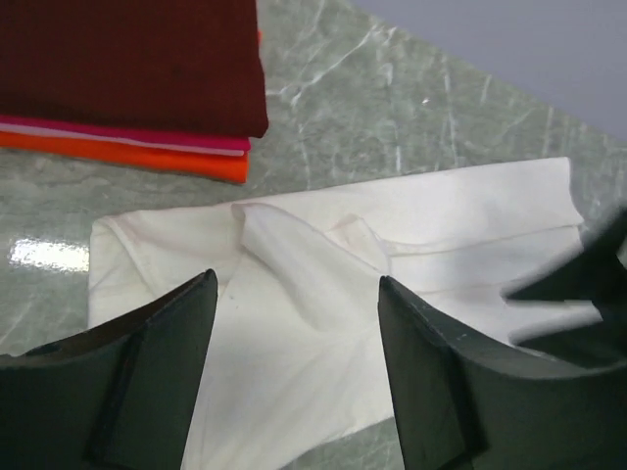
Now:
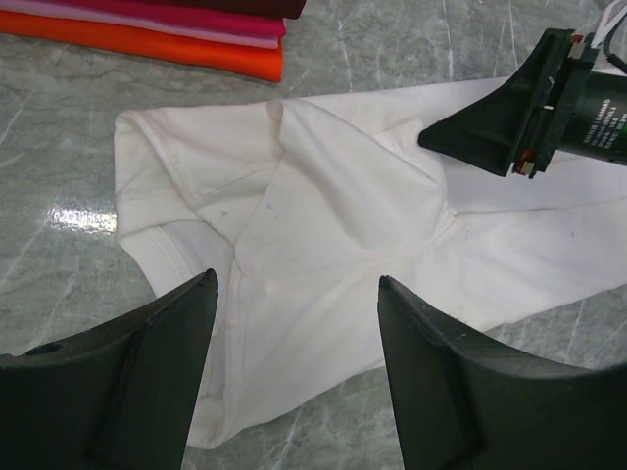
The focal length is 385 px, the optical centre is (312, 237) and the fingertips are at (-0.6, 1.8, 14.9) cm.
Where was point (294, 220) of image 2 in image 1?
[253, 309]
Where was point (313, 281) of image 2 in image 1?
[269, 363]
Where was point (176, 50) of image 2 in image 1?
[151, 160]
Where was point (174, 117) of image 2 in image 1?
[147, 219]
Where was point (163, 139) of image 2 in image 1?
[135, 243]
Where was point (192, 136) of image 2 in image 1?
[162, 236]
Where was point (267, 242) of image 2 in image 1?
[228, 330]
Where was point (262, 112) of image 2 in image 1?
[227, 212]
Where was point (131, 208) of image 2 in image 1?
[103, 304]
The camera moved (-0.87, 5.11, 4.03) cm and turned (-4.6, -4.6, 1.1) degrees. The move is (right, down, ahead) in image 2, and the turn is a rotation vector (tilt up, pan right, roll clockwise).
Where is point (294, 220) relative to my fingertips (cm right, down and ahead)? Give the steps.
Match in image 1: (253, 309)
Lens distortion: small
With the camera's turn undone = (253, 309) rotated by (4.6, 4.6, -1.1) degrees = (286, 278)
Shift in y = 278 - 220 = 58 px
Pixels from centre = 278 - 237 = 41 px
Depth = (focal length · move down - pixels from centre · move ahead) / shift = (385 · 5.11 - 41 · 4.03) / 58 = (1967.35 - 165.23) / 58 = 1802.12 / 58 = 31.1 cm
Right of the camera = (x - centre x) · depth / focal length = (294 - 312) · 31.1 / 385 = -1.5 cm
Down from the camera = (y - centre y) · depth / focal length = (220 - 237) · 31.1 / 385 = -1.4 cm
From the fingertips = (right, down, depth) - fingertips = (-1.5, -1.4, 31.1) - (-0.6, 1.8, 14.9) = (-0.9, -3.2, 16.2) cm
If I closed now, would that point be between the fingertips? no
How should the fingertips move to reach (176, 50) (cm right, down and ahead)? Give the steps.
Match in image 1: (151, 160)
Lens distortion: small
With the camera's turn undone = (151, 160) rotated by (4.6, 4.6, -1.1) degrees = (182, 133)
Shift in y = 133 - 50 = 83 px
Pixels from centre = 133 - 237 = -104 px
Depth = (focal length · move down - pixels from centre · move ahead) / shift = (385 · 5.11 - (-104) · 4.03) / 83 = (1967.35 - (-419.12)) / 83 = 2386.47 / 83 = 28.8 cm
Right of the camera ≈ -10.3 cm
Down from the camera ≈ -14.2 cm
From the fingertips = (right, down, depth) - fingertips = (-10.3, -14.2, 28.8) - (-0.6, 1.8, 14.9) = (-9.7, -16.0, 13.9) cm
If I closed now, would that point be between the fingertips? no
